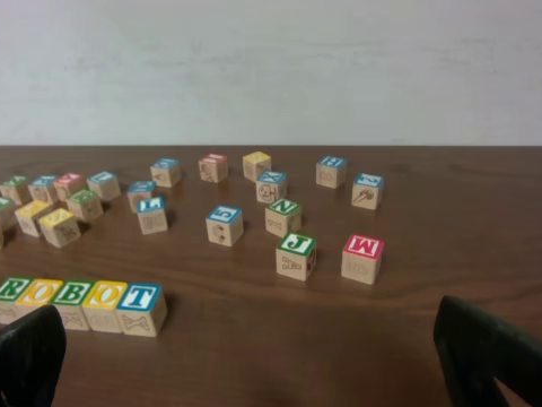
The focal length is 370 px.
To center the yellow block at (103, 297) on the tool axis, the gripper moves 116 millimeters to the left and 127 millimeters down.
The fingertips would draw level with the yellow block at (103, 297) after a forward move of 170 millimeters.
